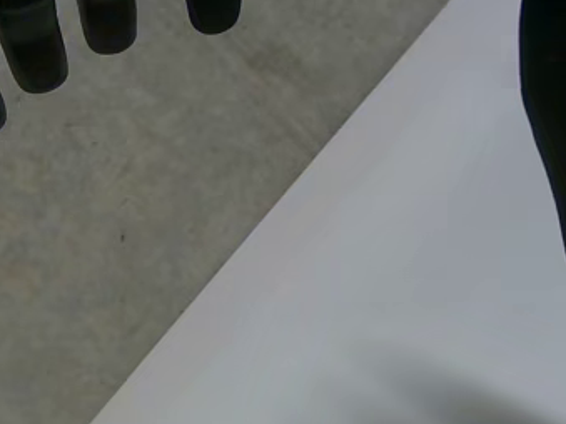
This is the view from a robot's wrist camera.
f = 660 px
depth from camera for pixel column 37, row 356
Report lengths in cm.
63.7 cm
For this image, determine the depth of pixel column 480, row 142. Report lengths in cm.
44.4 cm
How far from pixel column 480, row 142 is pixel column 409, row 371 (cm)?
18.2 cm
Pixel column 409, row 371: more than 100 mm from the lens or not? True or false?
True
